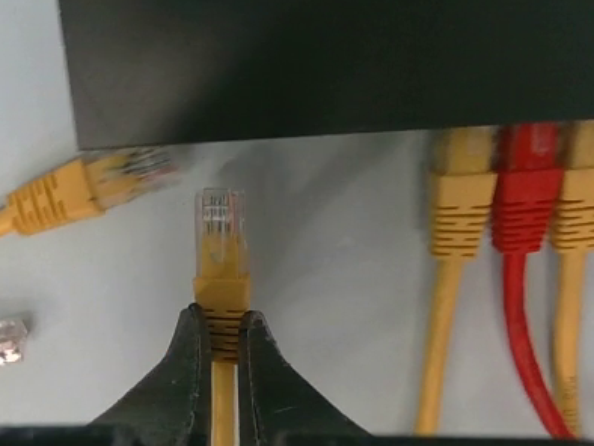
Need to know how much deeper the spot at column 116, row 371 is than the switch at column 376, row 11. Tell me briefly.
Estimated 4.0 centimeters.
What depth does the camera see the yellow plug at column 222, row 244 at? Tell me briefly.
Its depth is about 13.4 centimeters.
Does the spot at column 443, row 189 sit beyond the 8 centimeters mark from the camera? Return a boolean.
True
